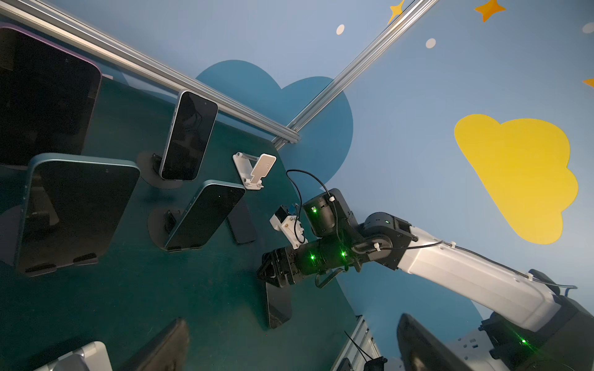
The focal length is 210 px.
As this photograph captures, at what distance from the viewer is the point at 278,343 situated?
42.4 cm

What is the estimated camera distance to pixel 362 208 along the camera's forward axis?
72.0 centimetres

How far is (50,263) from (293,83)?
2.156ft

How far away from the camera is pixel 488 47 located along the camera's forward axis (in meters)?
0.556

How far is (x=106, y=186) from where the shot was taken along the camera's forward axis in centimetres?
19.2

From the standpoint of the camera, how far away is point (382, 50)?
0.673m

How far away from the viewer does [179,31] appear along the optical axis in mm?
410

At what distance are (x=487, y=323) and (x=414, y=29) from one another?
748 millimetres

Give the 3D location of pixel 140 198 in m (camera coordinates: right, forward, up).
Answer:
(-0.259, 0.352, 0.010)

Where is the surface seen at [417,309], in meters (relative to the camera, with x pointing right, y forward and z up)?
(0.379, 0.630, -0.297)

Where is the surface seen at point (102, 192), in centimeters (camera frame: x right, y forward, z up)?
(-17.8, 19.4, 1.1)

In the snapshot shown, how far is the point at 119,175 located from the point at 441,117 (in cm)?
75.7

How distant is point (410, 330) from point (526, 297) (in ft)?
1.075

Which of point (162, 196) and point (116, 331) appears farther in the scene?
point (162, 196)

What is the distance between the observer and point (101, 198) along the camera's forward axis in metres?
0.198

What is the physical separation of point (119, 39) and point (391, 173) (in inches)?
28.40

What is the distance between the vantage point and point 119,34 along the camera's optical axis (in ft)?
1.222

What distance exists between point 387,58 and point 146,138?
726mm

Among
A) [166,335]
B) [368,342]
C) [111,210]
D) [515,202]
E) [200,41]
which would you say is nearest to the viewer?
[166,335]

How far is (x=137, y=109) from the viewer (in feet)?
1.414

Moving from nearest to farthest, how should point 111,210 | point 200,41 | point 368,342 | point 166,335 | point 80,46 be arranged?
point 166,335
point 111,210
point 80,46
point 200,41
point 368,342

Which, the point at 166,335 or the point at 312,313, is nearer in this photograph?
the point at 166,335

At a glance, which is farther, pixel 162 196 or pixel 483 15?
pixel 483 15
